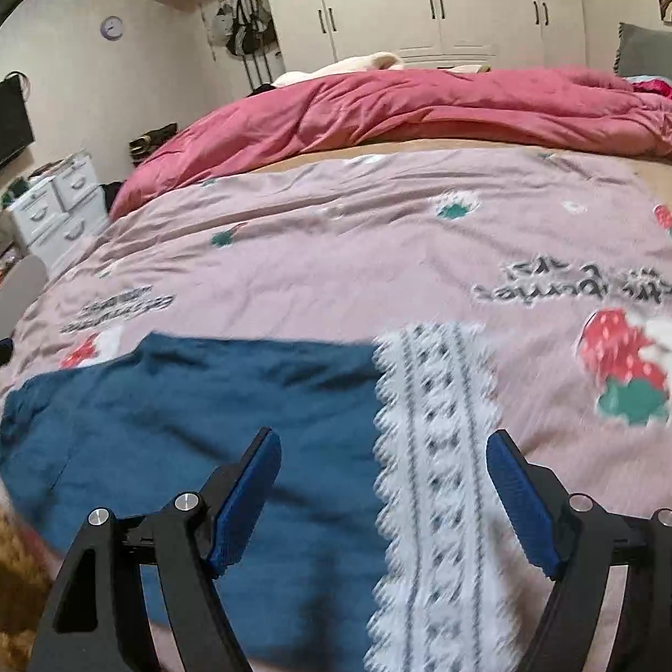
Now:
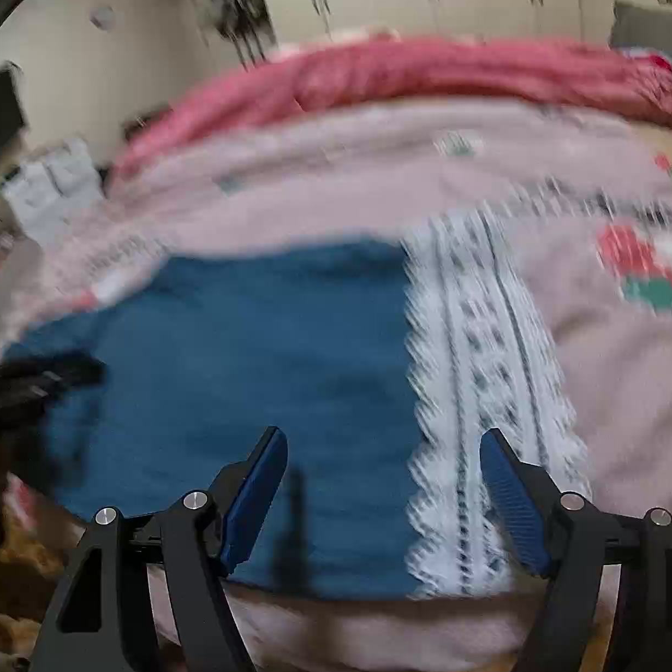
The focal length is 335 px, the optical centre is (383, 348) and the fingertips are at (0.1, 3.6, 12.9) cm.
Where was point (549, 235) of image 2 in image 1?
[531, 330]
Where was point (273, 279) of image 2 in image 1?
[252, 370]
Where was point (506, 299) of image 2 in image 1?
[470, 428]
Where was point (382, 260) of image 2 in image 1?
[353, 371]
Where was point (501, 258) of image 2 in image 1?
[472, 376]
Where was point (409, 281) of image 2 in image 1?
[378, 397]
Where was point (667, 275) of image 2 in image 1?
[651, 372]
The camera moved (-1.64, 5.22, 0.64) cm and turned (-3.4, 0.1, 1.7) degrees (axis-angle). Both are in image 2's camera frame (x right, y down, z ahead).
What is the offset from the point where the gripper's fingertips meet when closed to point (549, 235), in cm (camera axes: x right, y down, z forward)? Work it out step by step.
Same point in image 1: (531, 330)
Lens distortion: too large to triangulate
Estimated depth ≈ 21.2 cm
Right of the camera ≈ 12.0 cm
Down from the camera ≈ -8.2 cm
Offset = (right, down, depth) - fingertips = (12.0, -8.2, 21.2) - (0.1, 3.6, 12.9) = (11.9, -11.8, 8.3) cm
Would the fingertips close on that exact spot? no
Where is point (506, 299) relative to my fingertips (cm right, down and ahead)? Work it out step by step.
Same point in image 1: (470, 428)
Lens distortion: small
With the camera's turn undone = (470, 428) rotated by (3.4, -0.1, -1.7) degrees = (470, 405)
Parallax in y = 405 - 299 = 106 px
Pixels from centre = 405 - 348 = 57 px
Depth = (focal length × move down - pixels from centre × move ahead) / parallax = (335 × 5.22 - 57 × 0.64) / 106 = (1748.7 - 36.48) / 106 = 1712.22 / 106 = 16.2 cm
Right of the camera ≈ 6.2 cm
Down from the camera ≈ -2.5 cm
Offset = (right, down, depth) - fingertips = (6.2, -2.5, 16.2) - (0.1, 3.6, 12.9) = (6.1, -6.1, 3.3) cm
Would the fingertips close on that exact spot? no
